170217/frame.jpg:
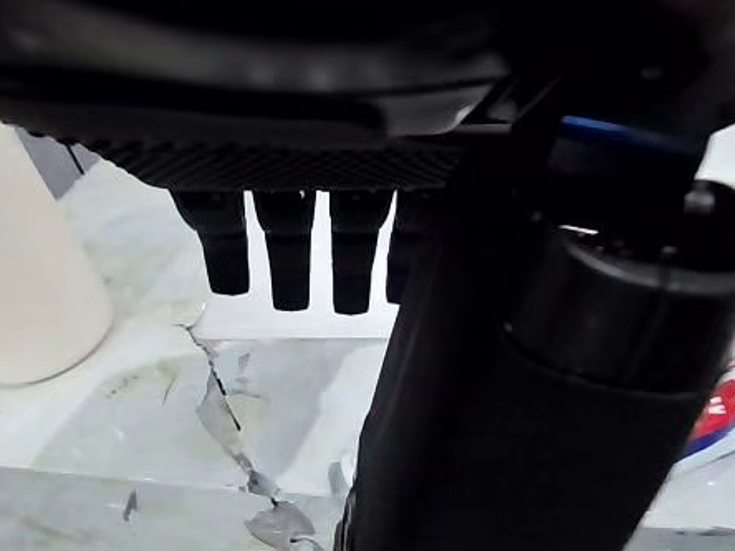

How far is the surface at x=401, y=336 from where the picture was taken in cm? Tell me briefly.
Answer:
Depth: 7.1 centimeters.
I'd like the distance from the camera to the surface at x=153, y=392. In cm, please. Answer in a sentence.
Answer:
The surface at x=153, y=392 sits about 24.1 centimeters away.
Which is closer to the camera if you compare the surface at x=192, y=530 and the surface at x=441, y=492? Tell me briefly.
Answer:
The surface at x=441, y=492, by the look of it.
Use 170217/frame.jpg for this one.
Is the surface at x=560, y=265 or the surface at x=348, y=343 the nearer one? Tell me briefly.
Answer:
The surface at x=560, y=265.
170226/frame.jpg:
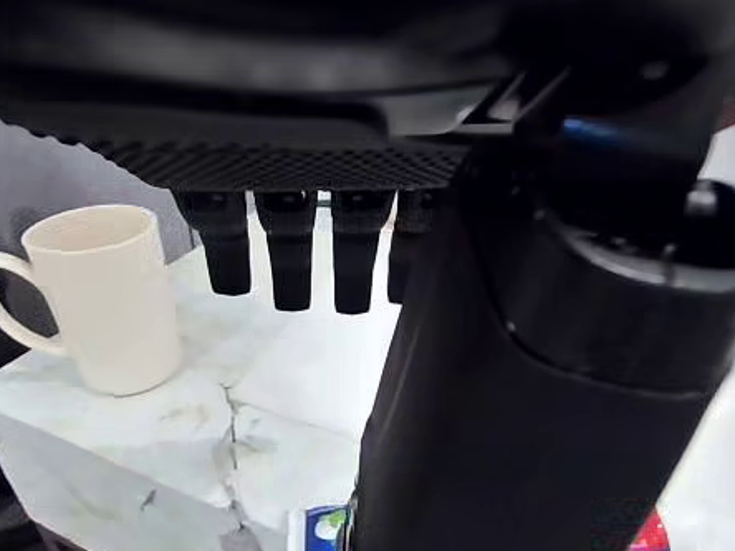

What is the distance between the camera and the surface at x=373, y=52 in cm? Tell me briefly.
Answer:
Maybe 5.3 centimeters.
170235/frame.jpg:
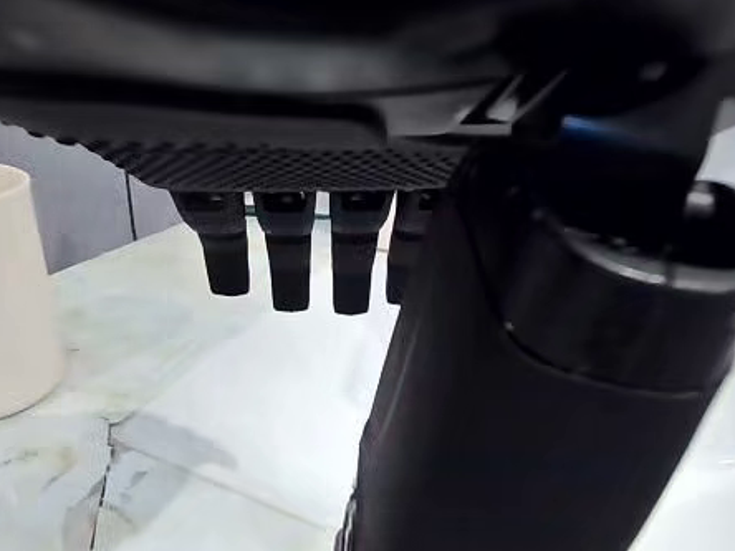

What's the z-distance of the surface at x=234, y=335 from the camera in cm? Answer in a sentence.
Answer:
That's 38.2 centimeters.
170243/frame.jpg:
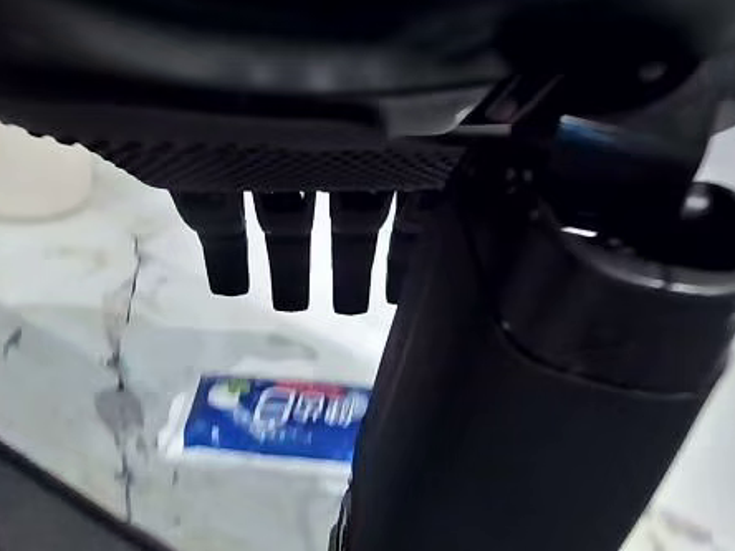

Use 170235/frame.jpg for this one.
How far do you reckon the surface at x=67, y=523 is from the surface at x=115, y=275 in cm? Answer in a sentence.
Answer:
The distance is about 28.4 centimeters.
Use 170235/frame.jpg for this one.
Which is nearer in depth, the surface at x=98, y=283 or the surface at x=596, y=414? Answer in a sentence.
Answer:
The nearer one is the surface at x=596, y=414.
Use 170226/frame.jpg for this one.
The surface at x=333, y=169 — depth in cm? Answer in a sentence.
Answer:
Its depth is about 8.0 centimeters.
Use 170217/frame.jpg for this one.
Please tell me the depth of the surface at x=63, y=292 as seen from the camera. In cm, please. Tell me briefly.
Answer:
Around 23.8 centimeters.
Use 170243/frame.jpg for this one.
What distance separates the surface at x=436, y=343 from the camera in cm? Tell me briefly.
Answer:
Depth: 6.1 centimeters.
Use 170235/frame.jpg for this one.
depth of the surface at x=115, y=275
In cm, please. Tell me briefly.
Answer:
45.4 centimeters.
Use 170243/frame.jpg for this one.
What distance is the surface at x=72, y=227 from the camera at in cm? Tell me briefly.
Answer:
Roughly 30.4 centimeters from the viewpoint.
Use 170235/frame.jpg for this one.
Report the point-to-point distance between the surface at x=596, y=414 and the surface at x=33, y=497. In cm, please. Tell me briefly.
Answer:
About 26.1 centimeters, straight-line.
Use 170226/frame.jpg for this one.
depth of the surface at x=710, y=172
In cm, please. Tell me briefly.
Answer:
53.6 centimeters, roughly.
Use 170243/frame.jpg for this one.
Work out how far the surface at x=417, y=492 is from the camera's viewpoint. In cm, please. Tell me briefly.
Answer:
About 6.8 centimeters.
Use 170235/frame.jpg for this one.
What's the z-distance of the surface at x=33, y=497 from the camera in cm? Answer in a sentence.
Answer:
The camera is 21.9 centimeters from the surface at x=33, y=497.
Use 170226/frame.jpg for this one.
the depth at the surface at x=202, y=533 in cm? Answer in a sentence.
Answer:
The surface at x=202, y=533 sits about 29.8 centimeters away.
